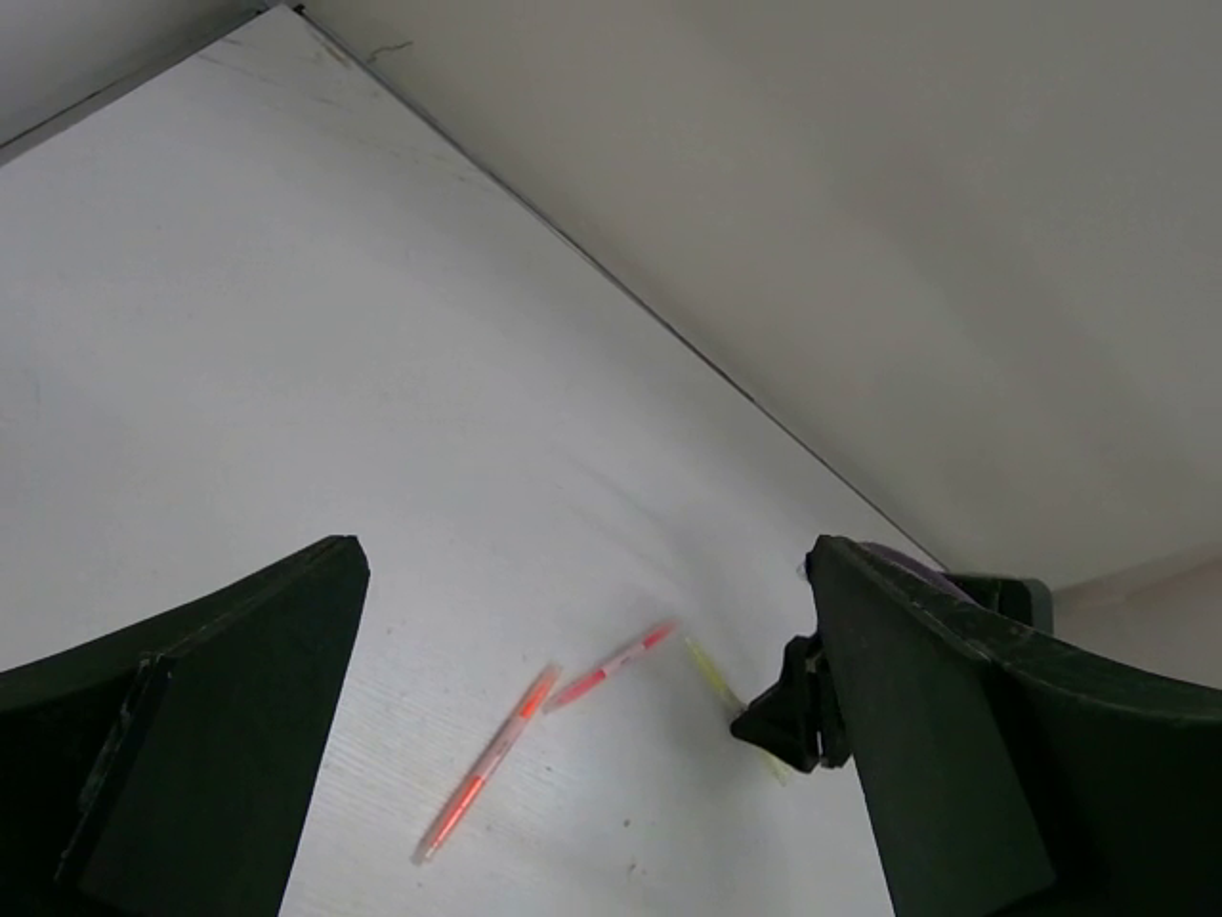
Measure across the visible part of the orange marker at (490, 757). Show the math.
Real span: about 15.3 cm
Opposite edges: (416, 863), (556, 665)
Apparent span = sqrt((556 - 416)^2 + (863 - 665)^2) = 242 px
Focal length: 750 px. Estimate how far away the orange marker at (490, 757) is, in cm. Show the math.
Depth = focal length * real span / apparent span = 750 * 15.3 / 242 = 47.4 cm
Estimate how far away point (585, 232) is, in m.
0.774
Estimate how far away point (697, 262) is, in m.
0.771
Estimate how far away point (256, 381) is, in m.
0.469
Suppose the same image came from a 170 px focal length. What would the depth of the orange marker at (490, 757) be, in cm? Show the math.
Depth = focal length * real span / apparent span = 170 * 15.3 / 242 = 10.7 cm
